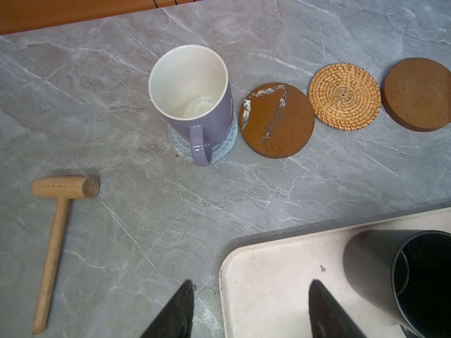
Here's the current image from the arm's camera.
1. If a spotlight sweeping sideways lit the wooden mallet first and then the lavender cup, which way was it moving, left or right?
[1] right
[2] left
1
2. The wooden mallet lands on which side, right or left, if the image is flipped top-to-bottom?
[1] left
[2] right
1
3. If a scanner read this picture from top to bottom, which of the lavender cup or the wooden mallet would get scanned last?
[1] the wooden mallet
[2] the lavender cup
1
